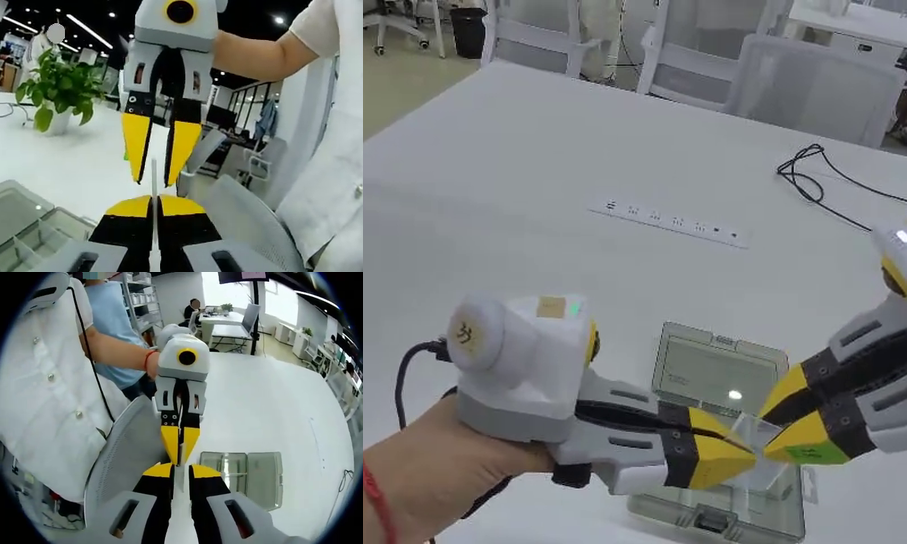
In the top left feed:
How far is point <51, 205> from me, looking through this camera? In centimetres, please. 23.3 centimetres
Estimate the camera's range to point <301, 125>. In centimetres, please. 186.7 centimetres
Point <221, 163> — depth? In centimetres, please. 317.4 centimetres
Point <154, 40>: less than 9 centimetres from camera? no
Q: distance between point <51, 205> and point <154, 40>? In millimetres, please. 285 millimetres
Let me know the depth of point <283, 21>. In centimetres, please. 234.0 centimetres
